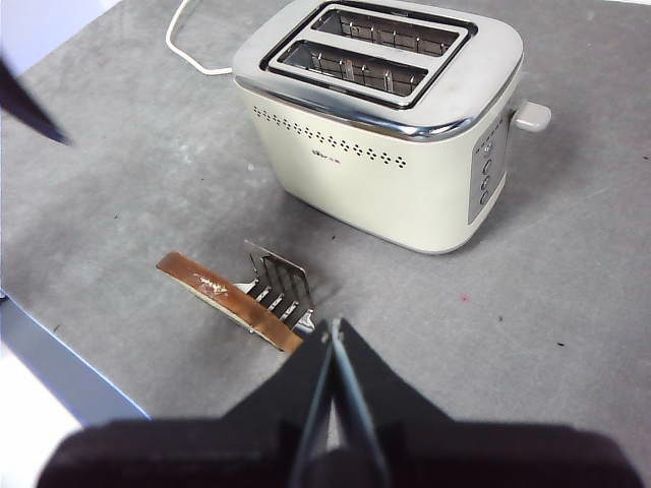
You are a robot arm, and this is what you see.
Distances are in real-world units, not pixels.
**Question:** Please determine how far apart point column 15, row 357 and point column 550, row 272 are.
**Answer:** Point column 15, row 357 and point column 550, row 272 are 58.0 centimeters apart.

**Question:** Point column 249, row 229 — depth?
**Answer:** Point column 249, row 229 appears at a camera distance of 55.4 centimeters.

**Question:** Compute the depth of point column 278, row 283 in camera coordinates.
**Answer:** The camera is separated from point column 278, row 283 by 48.9 centimeters.

**Question:** point column 109, row 114 vs point column 158, row 342, which is further away
**Answer:** In this photo, of point column 109, row 114 and point column 158, row 342, the more distant one is point column 109, row 114.

**Question:** whats closer to the camera point column 550, row 272 or point column 15, row 357
**Answer:** Comparing point column 550, row 272 and point column 15, row 357, the smaller distance from the camera belongs to point column 550, row 272.

**Question:** Kindly provide the distance between point column 201, row 228 and point column 278, row 283.
**Answer:** Between point column 201, row 228 and point column 278, row 283, the distance is 14.6 centimeters.

**Question:** Taking depth into account, what's the distance between point column 158, row 342 and point column 109, row 114?
**Answer:** Point column 158, row 342 and point column 109, row 114 sit about 44.3 centimeters from each other.

